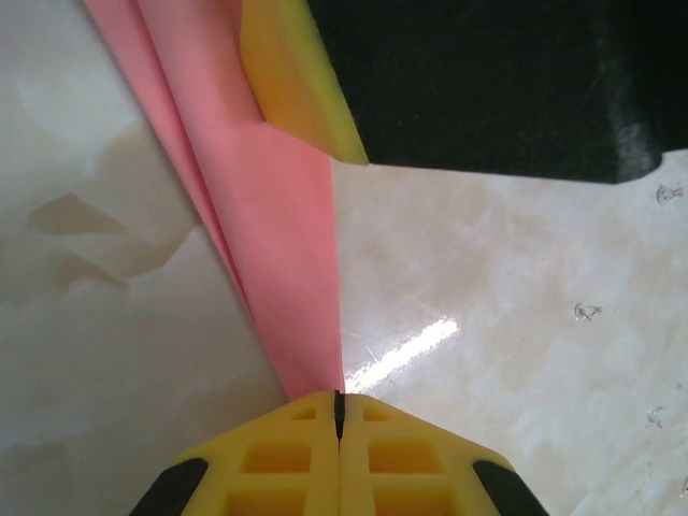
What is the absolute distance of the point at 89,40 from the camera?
3.15 inches

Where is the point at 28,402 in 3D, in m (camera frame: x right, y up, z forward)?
(-0.059, -0.027, 0.080)

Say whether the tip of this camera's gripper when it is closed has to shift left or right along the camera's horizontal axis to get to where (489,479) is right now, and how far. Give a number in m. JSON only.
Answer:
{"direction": "right", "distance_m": 0.020}

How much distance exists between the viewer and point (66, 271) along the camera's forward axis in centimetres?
8.1

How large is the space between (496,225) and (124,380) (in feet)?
0.33

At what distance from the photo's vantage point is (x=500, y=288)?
0.395 feet

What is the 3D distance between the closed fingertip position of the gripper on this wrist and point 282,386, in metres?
0.01

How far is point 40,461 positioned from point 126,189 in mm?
56

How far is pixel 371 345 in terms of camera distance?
0.349 feet

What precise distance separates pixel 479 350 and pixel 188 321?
7.9 centimetres

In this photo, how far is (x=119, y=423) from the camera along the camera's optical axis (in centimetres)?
8.6

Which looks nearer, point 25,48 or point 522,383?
point 25,48

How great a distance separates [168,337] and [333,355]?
3.8cm

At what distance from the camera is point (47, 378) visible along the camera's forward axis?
81mm

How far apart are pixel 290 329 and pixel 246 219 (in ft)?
0.09

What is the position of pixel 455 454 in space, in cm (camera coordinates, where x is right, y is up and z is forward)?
(1.8, -3.0, 6.5)

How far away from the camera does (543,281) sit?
0.13m

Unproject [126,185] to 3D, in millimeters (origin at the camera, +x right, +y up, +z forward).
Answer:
(-42, 15, 84)

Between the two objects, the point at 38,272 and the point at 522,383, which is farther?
the point at 522,383

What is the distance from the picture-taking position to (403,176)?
10.7 centimetres

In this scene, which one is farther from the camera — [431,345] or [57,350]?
[431,345]

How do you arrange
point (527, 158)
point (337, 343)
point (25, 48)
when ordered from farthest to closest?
point (337, 343)
point (25, 48)
point (527, 158)

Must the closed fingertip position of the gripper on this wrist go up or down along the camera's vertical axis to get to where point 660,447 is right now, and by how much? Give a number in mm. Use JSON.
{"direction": "down", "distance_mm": 33}

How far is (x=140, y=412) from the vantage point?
0.287 feet

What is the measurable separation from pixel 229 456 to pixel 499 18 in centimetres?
6.9

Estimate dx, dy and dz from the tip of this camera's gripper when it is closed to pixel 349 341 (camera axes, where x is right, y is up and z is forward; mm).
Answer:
(2, 15, 10)

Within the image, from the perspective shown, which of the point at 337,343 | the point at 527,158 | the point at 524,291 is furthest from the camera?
the point at 524,291
